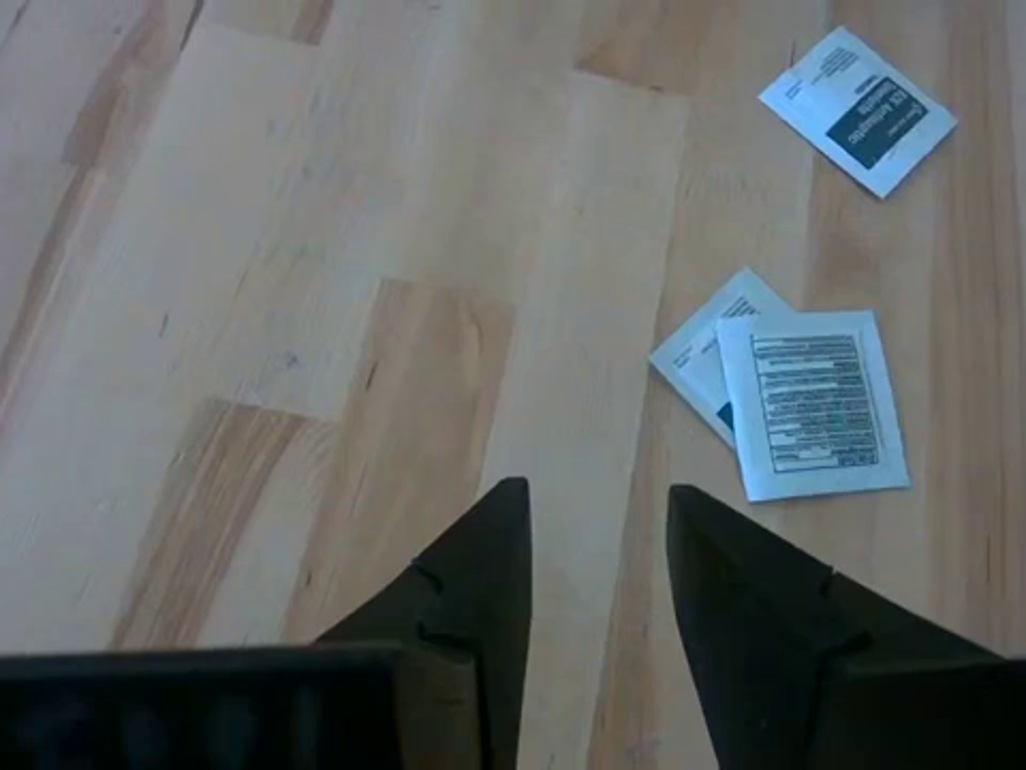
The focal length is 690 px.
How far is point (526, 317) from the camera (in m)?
0.216
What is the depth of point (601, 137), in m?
0.237
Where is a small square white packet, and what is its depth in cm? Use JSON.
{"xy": [845, 97], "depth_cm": 24.8}
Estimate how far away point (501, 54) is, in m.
0.243
